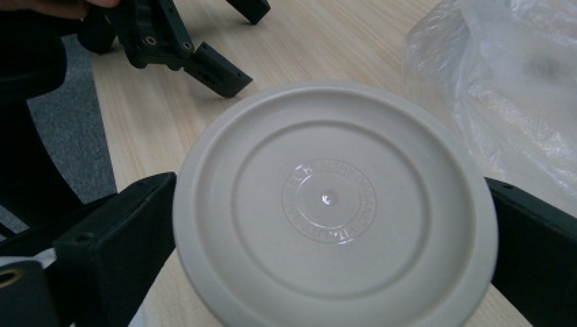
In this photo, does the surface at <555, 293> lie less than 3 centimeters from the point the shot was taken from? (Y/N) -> N
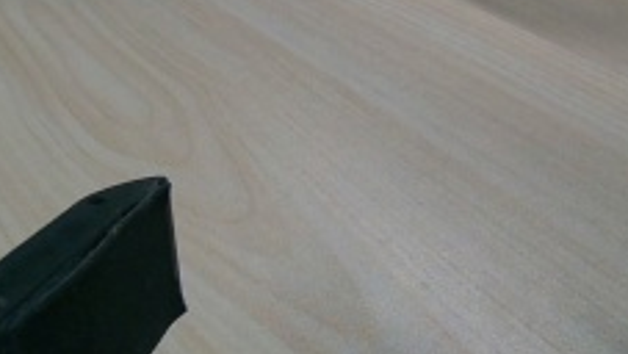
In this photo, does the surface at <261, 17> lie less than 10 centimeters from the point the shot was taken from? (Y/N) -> N
